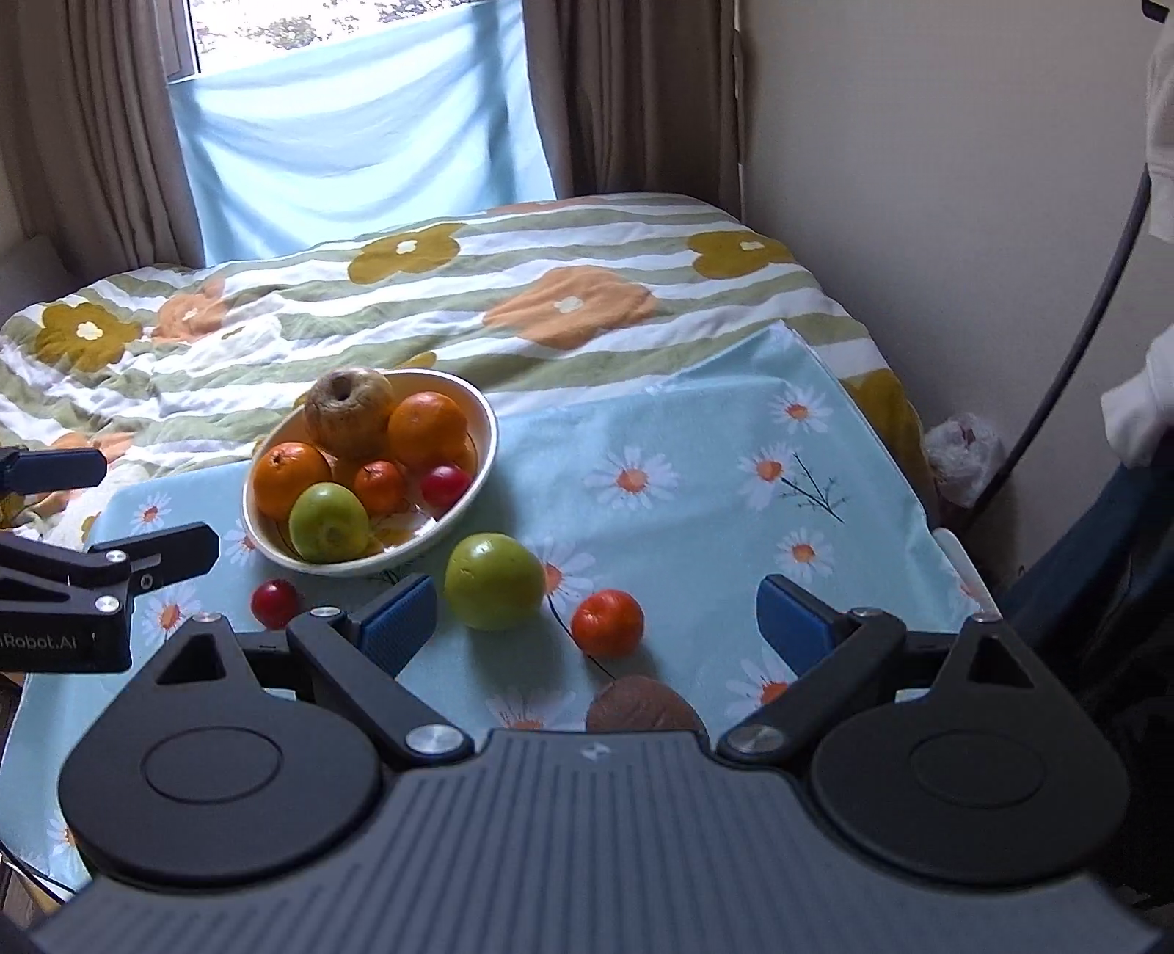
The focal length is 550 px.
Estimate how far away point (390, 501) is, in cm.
34.9
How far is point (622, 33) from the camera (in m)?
1.106
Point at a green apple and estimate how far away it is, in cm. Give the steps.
Position in the image: (495, 584)
Endpoints: (445, 582), (545, 582)
Size in pixels = 545 - 445 = 100 px
Physical size: about 5.4 cm
Depth = focal length * physical size / size in pixels = 550 * 5.4 / 100 = 29.7 cm
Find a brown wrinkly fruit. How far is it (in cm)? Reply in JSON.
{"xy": [637, 704], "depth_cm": 23.3}
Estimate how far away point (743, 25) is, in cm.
106.2
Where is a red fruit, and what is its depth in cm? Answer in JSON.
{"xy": [275, 604], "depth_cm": 29.2}
